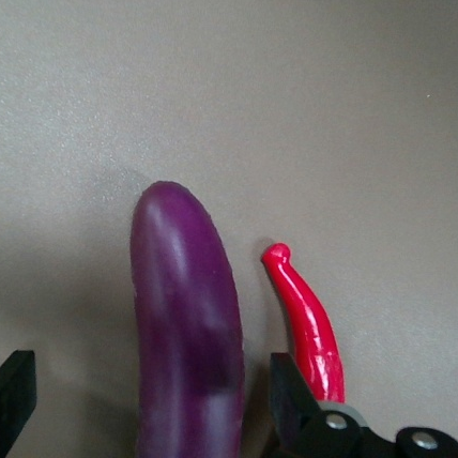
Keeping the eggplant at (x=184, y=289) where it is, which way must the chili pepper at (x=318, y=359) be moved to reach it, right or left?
Left
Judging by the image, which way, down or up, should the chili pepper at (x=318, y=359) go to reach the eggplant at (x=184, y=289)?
Up
